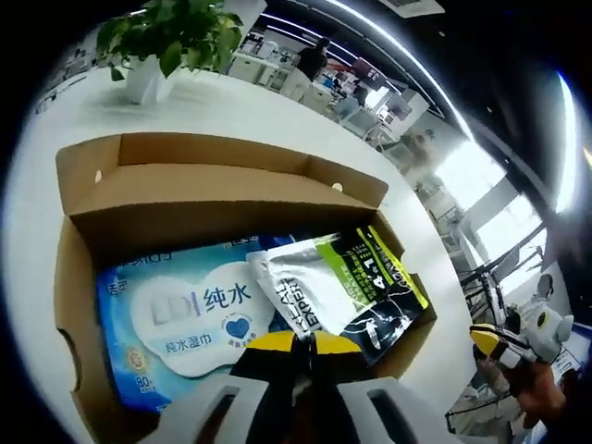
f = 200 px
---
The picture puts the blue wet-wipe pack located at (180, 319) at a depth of 4.0 inches.
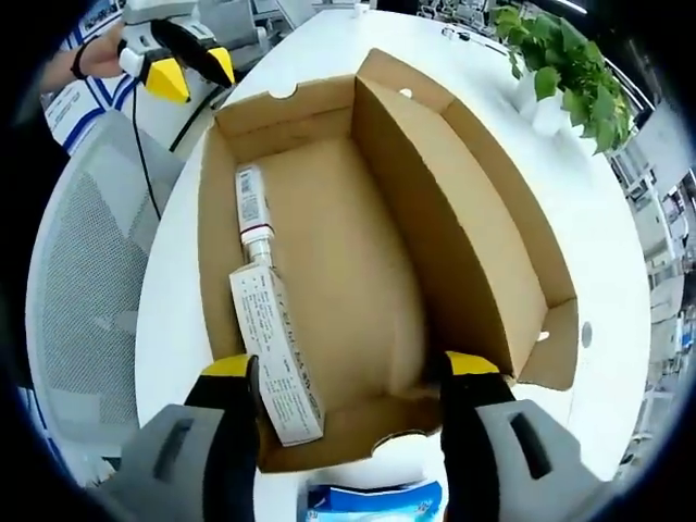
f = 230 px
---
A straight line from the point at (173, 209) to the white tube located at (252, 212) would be 5.9 inches long.
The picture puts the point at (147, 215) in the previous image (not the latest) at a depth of 3.4 inches.
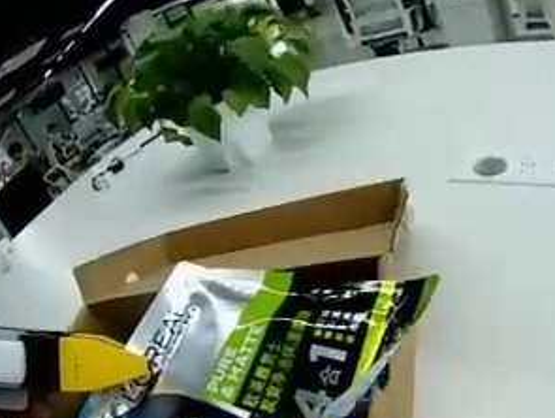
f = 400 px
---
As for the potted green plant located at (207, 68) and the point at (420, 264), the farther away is the potted green plant located at (207, 68).
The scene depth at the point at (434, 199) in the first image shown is 141.9 inches.
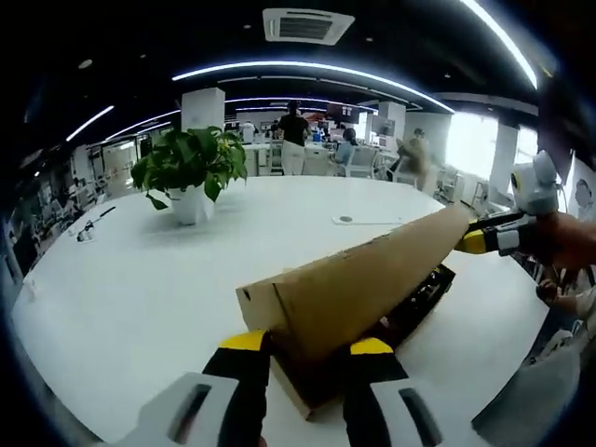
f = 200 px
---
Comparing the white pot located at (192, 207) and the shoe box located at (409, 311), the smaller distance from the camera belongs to the shoe box.
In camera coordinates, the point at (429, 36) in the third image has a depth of 117.7 inches.
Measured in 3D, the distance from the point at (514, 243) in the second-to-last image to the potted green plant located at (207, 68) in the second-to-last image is 19.7 inches.
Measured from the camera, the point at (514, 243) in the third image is 11.8 inches away.
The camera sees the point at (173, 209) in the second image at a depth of 9.0 inches.
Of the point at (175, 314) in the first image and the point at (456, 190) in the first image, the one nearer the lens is the point at (175, 314) in the first image.
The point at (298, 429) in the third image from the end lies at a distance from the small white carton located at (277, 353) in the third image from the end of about 1.9 inches.
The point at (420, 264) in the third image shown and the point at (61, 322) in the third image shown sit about 21.6 inches from each other.
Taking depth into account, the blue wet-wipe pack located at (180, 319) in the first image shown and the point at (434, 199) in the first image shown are 185.0 inches apart.
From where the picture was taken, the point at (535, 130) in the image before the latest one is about 16.7 inches away.
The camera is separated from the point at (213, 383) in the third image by 6.7 inches.
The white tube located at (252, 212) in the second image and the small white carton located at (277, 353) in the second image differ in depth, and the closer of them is the small white carton.
